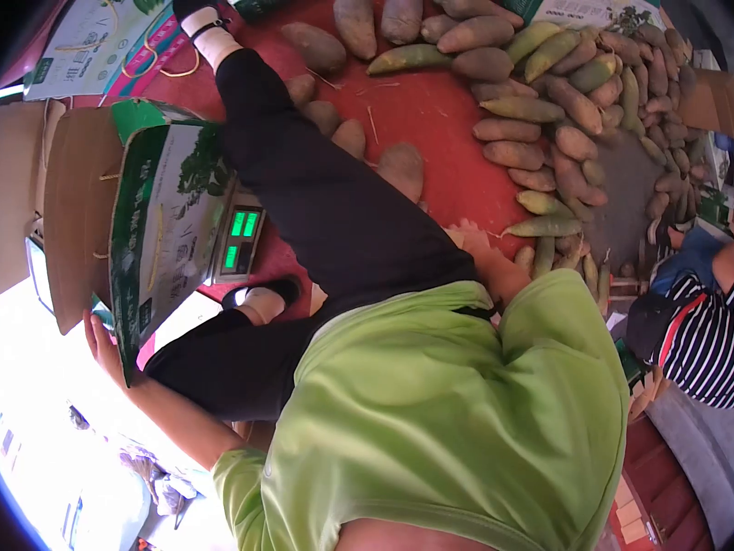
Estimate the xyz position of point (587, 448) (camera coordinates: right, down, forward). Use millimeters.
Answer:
(131, 106, 106)

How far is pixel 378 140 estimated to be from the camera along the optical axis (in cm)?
56.5

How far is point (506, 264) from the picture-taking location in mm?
402

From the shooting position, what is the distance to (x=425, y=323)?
29.8 cm

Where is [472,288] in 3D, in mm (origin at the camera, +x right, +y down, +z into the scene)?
(132, 17, 337)

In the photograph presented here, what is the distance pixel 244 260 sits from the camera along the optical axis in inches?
25.08

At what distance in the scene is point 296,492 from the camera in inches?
7.19

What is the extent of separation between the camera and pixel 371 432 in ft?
0.624

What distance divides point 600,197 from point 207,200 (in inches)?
36.57

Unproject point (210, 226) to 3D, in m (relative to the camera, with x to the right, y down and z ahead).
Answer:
(-0.304, -0.094, 0.478)

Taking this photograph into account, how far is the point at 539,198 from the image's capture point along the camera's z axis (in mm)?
568

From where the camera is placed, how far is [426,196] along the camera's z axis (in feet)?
2.046

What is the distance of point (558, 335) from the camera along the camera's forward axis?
7.75 inches
